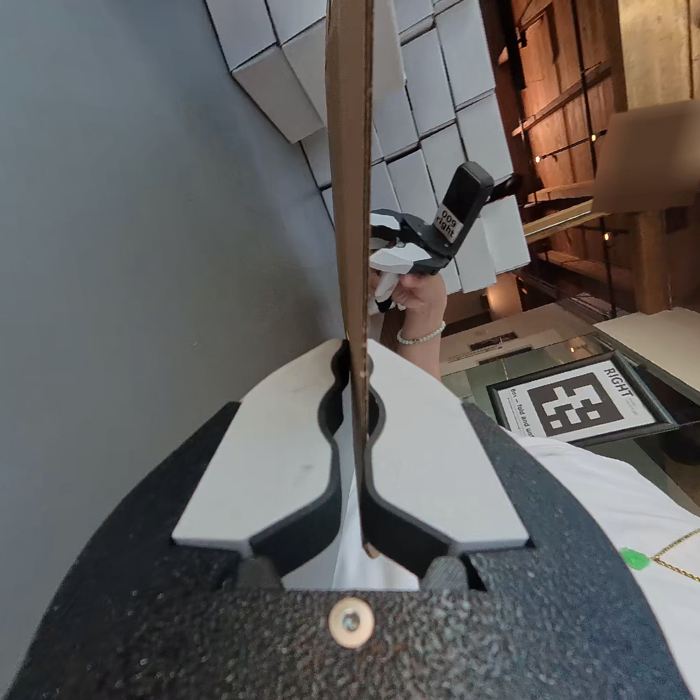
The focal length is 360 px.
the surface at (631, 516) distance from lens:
0.371m
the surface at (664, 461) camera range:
3.457m
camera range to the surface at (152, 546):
0.060m
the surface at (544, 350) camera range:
4.464m
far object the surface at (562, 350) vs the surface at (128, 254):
the surface at (562, 350)
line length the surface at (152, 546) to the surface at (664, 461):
4.736m
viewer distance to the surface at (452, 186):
0.422m
